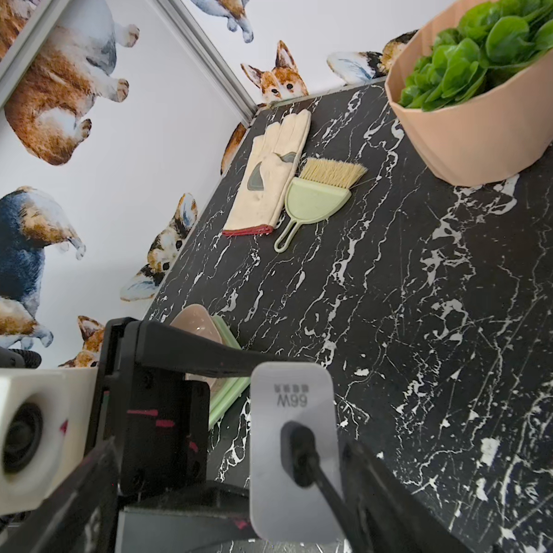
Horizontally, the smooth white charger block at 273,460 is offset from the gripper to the right.
